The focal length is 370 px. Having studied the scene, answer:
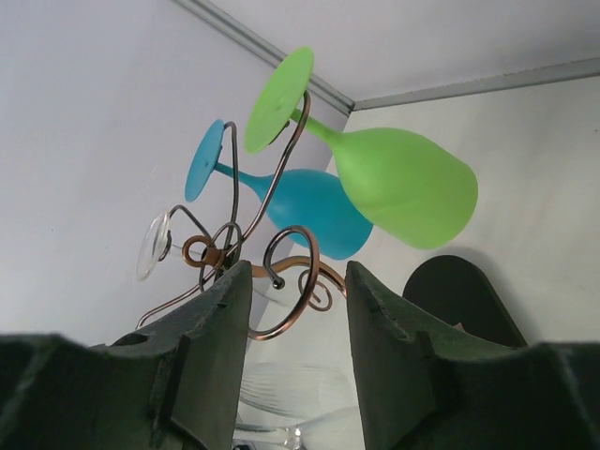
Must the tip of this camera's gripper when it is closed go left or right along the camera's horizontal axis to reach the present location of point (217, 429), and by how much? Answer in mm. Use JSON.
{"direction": "left", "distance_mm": 18}

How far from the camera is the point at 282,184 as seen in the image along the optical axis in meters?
0.345

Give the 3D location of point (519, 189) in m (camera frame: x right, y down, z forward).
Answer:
(0.263, -0.043, 0.441)

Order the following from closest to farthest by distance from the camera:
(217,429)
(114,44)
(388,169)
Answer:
(217,429), (388,169), (114,44)

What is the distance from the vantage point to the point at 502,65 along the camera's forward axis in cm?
51.8

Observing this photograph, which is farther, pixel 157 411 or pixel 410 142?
pixel 410 142

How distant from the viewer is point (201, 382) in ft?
0.228

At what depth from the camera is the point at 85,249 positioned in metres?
0.712

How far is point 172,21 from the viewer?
698mm

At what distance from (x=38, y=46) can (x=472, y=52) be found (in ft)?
2.295

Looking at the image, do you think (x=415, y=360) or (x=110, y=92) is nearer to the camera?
(x=415, y=360)

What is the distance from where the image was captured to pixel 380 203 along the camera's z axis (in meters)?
0.265

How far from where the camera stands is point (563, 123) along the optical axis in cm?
42.8

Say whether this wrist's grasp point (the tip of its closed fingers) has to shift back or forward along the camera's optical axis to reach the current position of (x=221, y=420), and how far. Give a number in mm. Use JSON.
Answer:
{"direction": "back", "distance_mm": 62}

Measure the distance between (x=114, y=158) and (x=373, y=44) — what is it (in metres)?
0.520

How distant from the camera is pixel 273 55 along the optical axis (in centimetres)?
77.8

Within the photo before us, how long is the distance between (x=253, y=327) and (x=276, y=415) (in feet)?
0.880

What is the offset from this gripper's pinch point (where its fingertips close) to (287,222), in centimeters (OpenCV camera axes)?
(-1.3, -1.9, 20.0)

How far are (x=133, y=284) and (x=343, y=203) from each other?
23.27 inches

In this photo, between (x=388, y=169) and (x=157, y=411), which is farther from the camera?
(x=388, y=169)

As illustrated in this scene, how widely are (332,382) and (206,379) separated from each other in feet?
1.803

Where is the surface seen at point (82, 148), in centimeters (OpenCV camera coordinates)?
(-41.0, -14.2, 67.6)

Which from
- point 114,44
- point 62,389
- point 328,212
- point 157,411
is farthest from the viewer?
point 114,44

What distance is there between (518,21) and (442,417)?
52.1cm

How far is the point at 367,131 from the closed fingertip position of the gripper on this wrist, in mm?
154

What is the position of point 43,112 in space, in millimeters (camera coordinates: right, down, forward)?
(-456, -197, 637)

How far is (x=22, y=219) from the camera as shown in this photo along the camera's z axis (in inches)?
25.80
